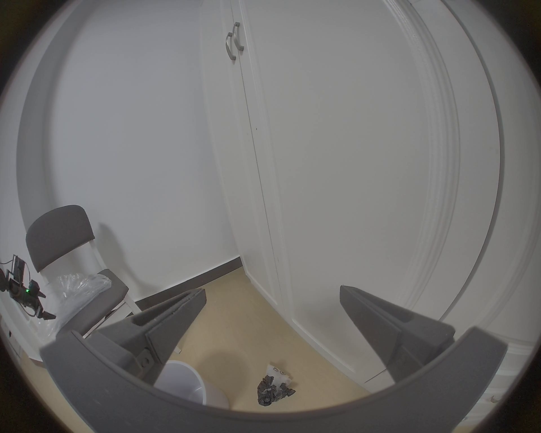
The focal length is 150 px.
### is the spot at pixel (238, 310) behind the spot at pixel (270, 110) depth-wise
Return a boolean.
true

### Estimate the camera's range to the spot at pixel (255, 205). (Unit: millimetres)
432 millimetres

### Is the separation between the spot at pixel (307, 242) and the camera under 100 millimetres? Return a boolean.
false

